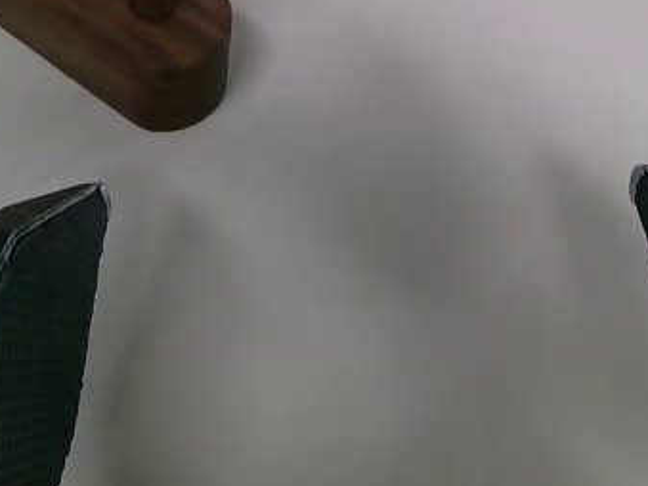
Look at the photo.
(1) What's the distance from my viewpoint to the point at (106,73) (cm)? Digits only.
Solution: 12.4
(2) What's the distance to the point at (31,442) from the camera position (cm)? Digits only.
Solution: 7.4
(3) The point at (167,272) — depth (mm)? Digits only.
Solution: 118
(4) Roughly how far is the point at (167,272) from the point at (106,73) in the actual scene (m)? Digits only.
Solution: 0.036
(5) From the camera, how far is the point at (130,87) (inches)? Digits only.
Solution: 4.8
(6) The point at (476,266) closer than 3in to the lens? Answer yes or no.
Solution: No
